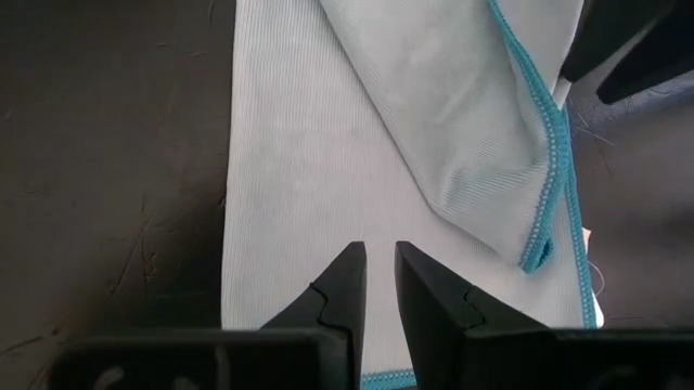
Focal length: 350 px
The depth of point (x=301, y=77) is 14.9 centimeters.
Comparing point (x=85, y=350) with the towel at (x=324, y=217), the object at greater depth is the towel at (x=324, y=217).
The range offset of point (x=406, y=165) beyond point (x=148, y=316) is 4.1 centimeters.
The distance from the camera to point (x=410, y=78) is 16.6 centimeters.
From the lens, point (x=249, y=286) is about 13.5 centimeters away.
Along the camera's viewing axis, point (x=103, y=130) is 12.2 centimeters out.
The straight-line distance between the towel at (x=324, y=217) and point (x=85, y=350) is 11.4 centimeters.
